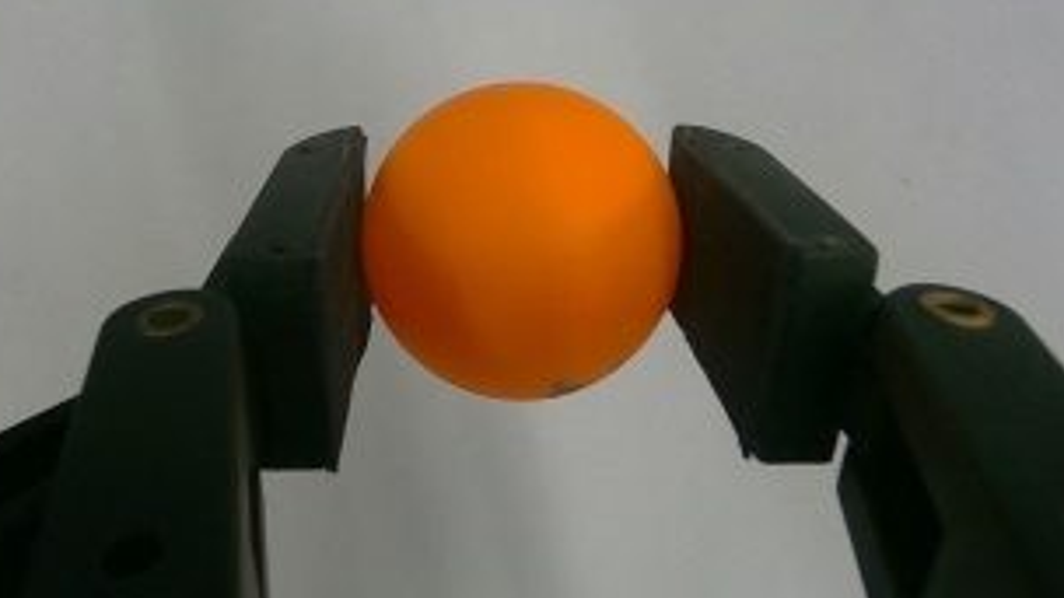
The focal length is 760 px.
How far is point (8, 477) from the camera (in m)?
0.066
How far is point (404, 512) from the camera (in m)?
0.215
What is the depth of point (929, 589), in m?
0.059
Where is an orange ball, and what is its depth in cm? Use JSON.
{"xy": [519, 215], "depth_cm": 8.9}
